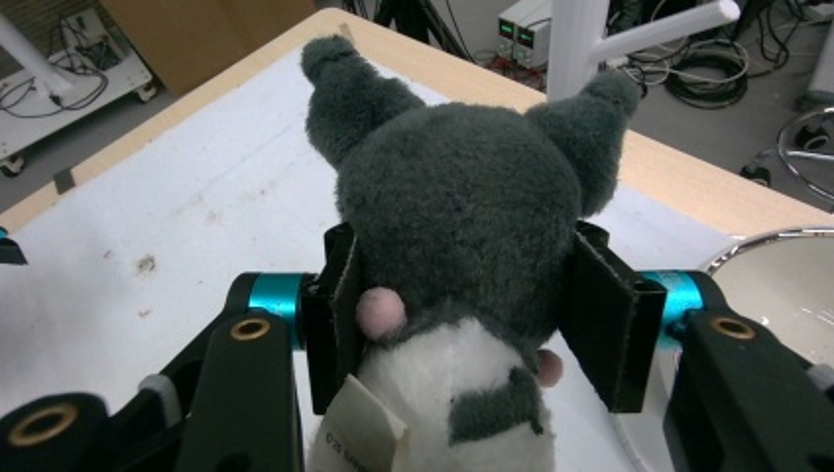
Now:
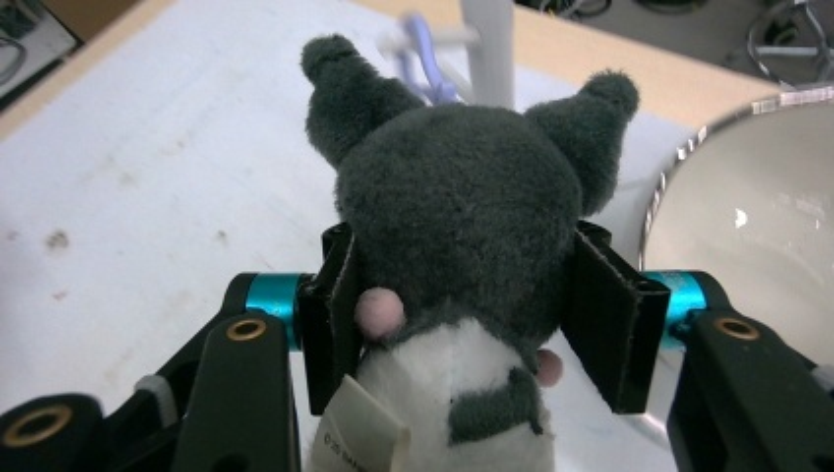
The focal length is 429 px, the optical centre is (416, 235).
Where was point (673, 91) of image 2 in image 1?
[708, 196]
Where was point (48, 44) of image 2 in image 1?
[128, 77]
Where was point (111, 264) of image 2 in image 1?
[191, 291]
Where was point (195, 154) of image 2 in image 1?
[275, 202]
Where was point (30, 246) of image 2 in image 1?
[121, 266]
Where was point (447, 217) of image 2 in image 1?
moved
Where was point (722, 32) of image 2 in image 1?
[754, 130]
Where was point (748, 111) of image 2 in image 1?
[776, 234]
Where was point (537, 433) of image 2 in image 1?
on the gripper
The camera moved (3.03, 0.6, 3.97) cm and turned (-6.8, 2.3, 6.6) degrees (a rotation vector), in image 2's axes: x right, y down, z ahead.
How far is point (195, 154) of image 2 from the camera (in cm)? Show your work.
In image 1: (275, 202)
Lens distortion: small
Corrected for the turn = (275, 202) rotated by (6.8, -2.3, -6.6) degrees = (248, 167)
Disparity in x = 248 - 195 = 53 px
Pixels from centre = 248 - 416 = -168 px
Depth = (focal length · move right - pixels from centre · move ahead) / disparity = (429 · 3.03 - (-168) · 3.97) / 53 = (1299.87 - (-666.96)) / 53 = 1966.83 / 53 = 37.1 cm
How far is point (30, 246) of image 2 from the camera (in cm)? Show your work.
In image 1: (121, 266)
Lens distortion: small
Corrected for the turn = (121, 266) rotated by (6.8, -2.3, -6.6) degrees = (100, 251)
Disparity in x = 100 - 30 = 70 px
Pixels from centre = 100 - 416 = -316 px
Depth = (focal length · move right - pixels from centre · move ahead) / disparity = (429 · 3.03 - (-316) · 3.97) / 70 = (1299.87 - (-1254.52)) / 70 = 2554.39 / 70 = 36.5 cm
